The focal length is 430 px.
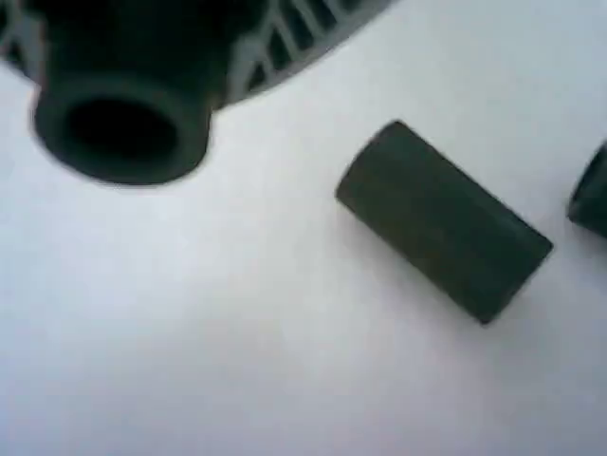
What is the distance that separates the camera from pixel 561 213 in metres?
0.181

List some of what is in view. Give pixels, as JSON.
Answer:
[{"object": "black sleeve", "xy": [442, 222]}]
